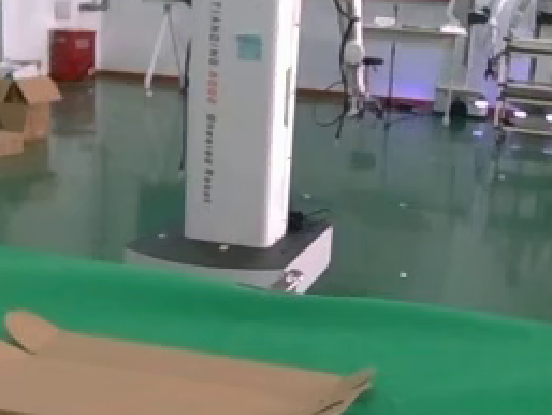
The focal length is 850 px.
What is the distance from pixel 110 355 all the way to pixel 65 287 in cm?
17.0

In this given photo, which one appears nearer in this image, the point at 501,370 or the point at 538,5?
the point at 501,370

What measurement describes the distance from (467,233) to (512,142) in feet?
7.14

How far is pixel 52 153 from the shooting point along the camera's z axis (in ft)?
16.58

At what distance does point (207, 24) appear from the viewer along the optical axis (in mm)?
2533

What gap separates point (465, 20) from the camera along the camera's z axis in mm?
6274

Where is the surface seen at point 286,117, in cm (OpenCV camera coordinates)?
(3.9, -27.6, 262.4)

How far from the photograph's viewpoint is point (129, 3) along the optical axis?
716.0 centimetres

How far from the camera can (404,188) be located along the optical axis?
4578mm

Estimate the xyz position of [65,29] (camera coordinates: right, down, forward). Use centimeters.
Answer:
(-167.2, -143.1, 706.2)

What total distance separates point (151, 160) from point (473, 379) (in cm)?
440.3

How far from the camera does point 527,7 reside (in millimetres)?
6066

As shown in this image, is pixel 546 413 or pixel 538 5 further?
pixel 538 5

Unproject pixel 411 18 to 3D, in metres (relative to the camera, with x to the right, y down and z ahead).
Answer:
(1.054, -1.457, 6.485)

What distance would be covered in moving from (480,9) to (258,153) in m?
4.19

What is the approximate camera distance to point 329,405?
534 millimetres

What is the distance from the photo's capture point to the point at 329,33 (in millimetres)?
6277

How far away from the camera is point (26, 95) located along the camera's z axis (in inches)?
202.88

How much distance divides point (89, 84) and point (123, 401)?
682.7 cm

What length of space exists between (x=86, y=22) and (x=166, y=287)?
22.224 ft
